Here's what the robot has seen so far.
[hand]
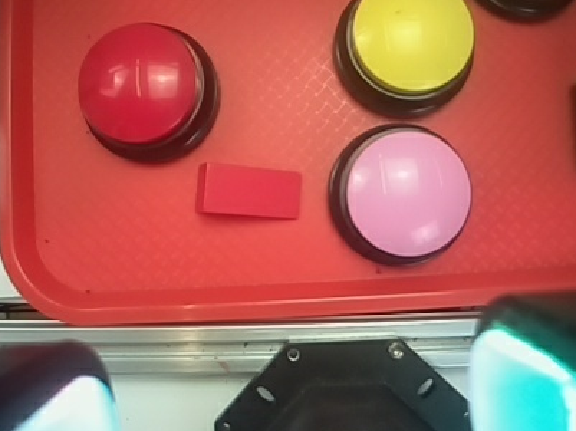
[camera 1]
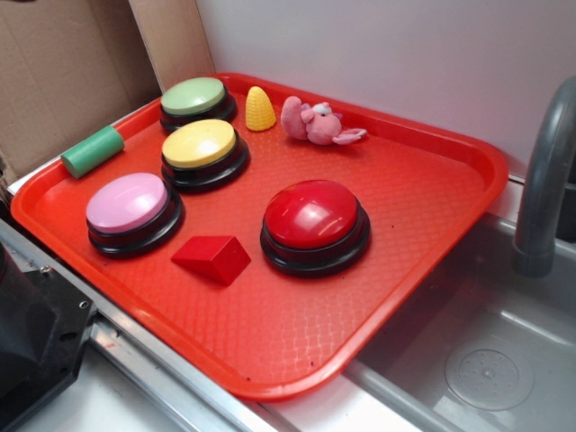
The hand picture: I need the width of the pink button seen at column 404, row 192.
7.5 centimetres.

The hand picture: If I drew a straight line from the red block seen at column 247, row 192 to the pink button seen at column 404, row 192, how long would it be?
9.6 centimetres.

